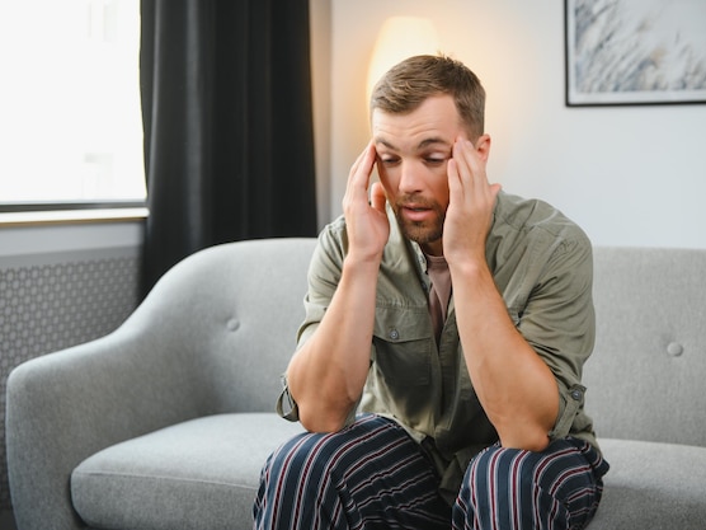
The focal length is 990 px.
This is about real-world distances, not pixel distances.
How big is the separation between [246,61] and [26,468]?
1707mm

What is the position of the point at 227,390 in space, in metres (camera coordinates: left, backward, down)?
(0.33, -2.64, 0.33)

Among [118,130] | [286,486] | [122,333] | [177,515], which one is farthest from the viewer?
[118,130]

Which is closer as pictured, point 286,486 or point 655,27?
point 286,486

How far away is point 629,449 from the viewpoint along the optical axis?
213cm

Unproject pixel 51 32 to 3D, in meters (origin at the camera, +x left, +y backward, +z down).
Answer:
(0.89, -2.94, -0.69)

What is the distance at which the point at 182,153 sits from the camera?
10.2 feet

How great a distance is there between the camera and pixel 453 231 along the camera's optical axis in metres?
1.66

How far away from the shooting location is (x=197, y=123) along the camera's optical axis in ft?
10.1

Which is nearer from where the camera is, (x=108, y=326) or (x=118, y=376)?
(x=118, y=376)

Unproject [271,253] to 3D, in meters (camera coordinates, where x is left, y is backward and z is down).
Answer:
(0.22, -2.68, -0.03)

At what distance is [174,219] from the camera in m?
3.09

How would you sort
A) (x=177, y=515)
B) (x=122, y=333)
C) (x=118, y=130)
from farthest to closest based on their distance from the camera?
(x=118, y=130), (x=122, y=333), (x=177, y=515)

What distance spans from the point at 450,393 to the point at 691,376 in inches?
30.5

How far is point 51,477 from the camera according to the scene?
6.99 ft

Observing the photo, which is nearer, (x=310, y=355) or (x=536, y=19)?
(x=310, y=355)

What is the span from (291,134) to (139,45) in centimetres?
77

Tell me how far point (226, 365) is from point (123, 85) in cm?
110

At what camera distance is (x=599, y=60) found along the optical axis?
3.51m

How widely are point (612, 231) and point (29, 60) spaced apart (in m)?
2.04

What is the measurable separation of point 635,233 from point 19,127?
82.2 inches

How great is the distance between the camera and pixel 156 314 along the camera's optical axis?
2598 mm

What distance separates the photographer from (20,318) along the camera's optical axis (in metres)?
2.62
